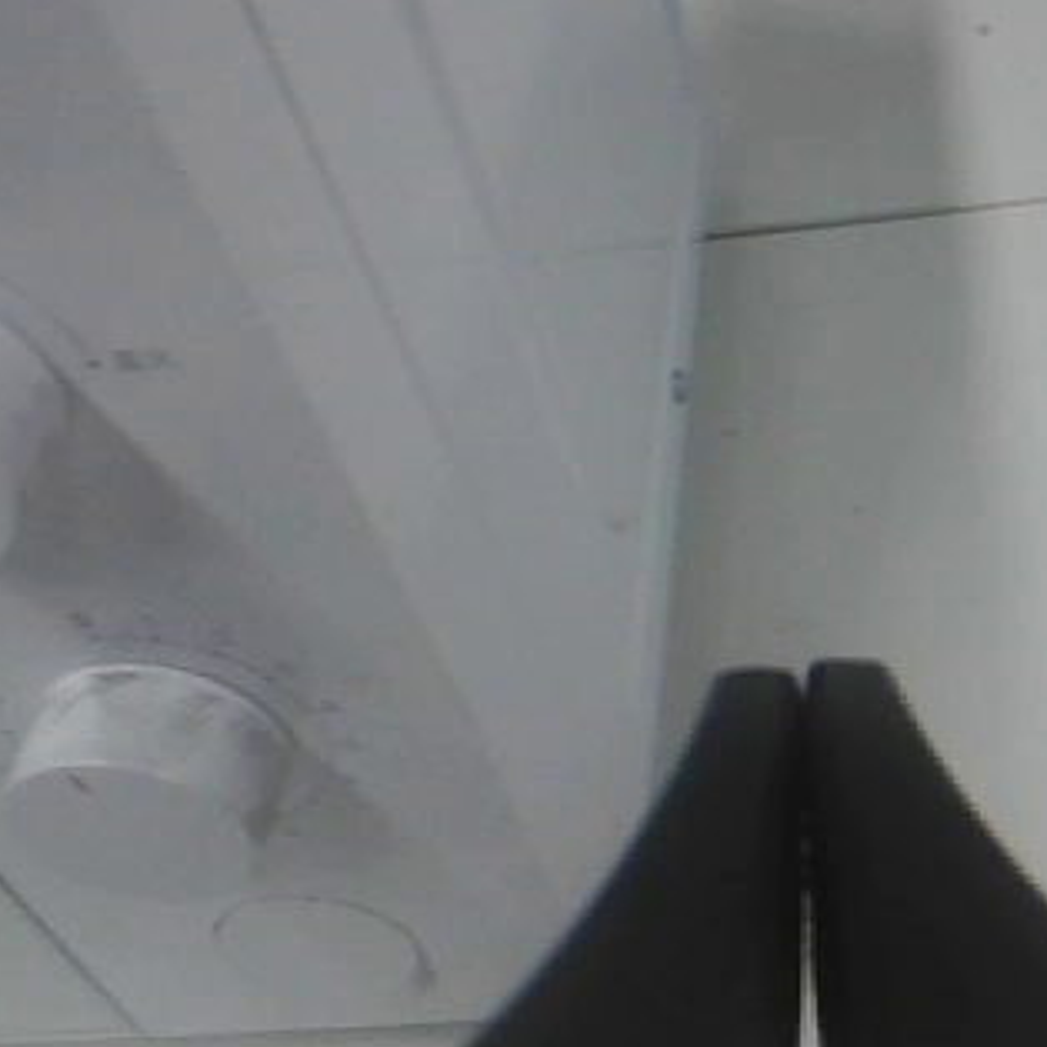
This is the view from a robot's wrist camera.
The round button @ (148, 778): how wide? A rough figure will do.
3 cm
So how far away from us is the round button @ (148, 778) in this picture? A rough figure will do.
23 cm
